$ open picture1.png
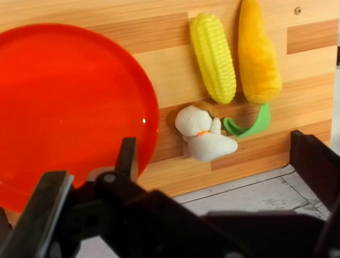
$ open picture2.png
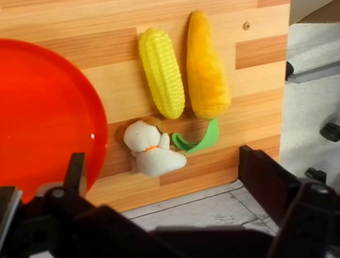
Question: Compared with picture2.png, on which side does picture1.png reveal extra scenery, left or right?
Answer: left

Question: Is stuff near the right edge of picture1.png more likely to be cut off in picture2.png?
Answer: no

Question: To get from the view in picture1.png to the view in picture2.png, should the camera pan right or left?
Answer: right

